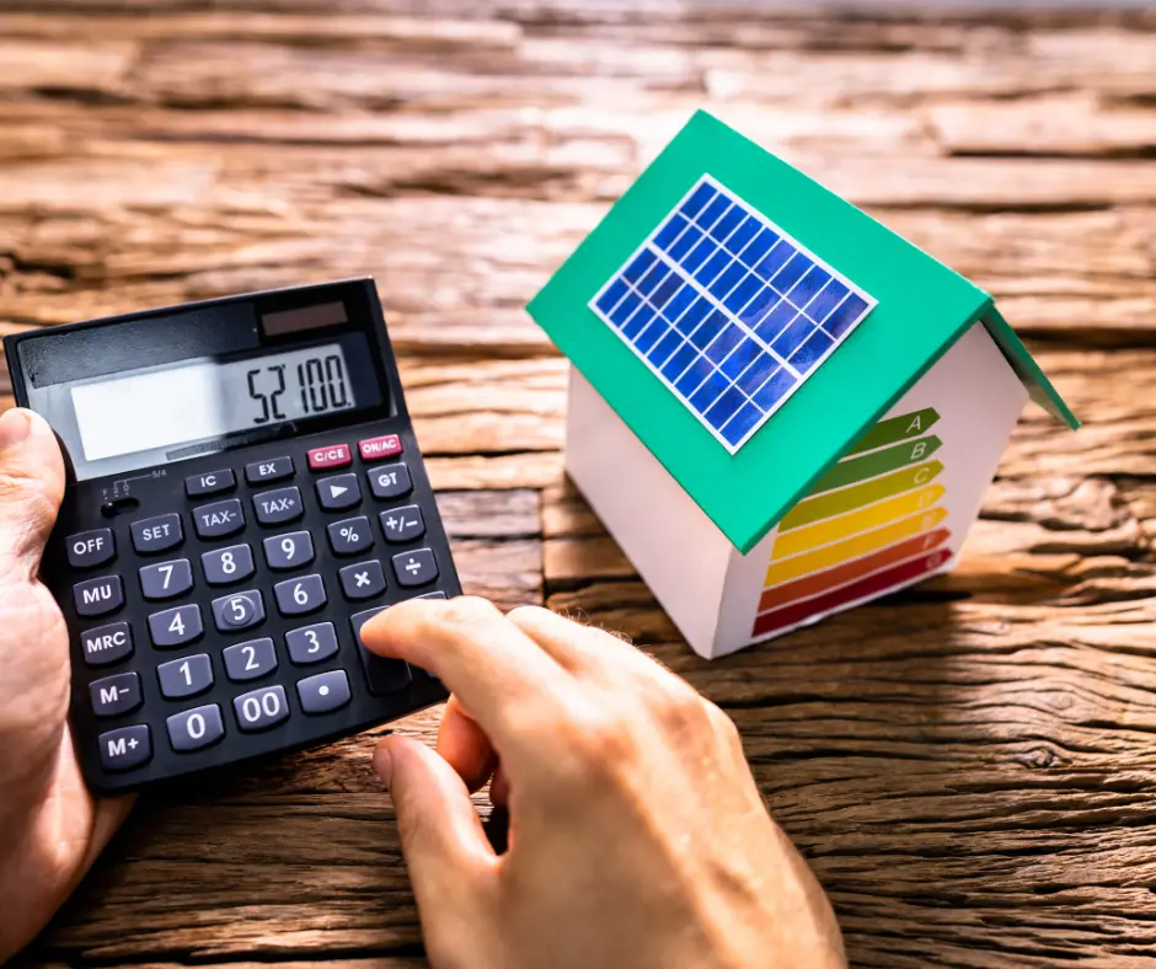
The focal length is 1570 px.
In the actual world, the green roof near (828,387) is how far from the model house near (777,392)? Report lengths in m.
0.014 m.

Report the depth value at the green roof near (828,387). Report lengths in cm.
41.8 cm.

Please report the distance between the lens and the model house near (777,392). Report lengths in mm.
424 mm.

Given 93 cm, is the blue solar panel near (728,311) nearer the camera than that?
Yes.

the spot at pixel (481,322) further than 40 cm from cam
Yes.

